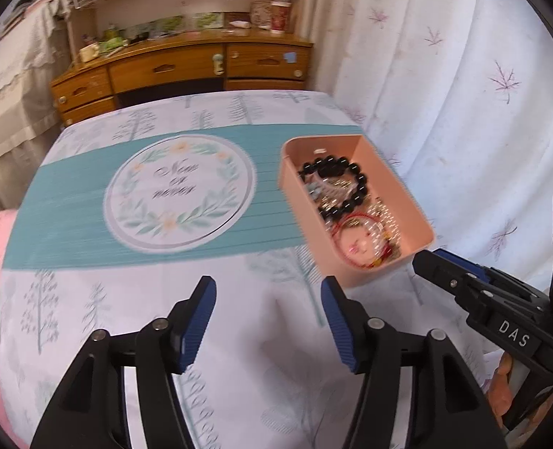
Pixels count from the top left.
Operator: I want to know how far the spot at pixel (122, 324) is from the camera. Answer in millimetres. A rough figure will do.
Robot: 157 mm
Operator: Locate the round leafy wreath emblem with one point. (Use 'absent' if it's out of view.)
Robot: (180, 197)
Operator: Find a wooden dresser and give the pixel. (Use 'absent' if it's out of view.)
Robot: (180, 73)
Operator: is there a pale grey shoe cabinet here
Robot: no
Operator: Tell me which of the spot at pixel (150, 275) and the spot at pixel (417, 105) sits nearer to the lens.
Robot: the spot at pixel (150, 275)
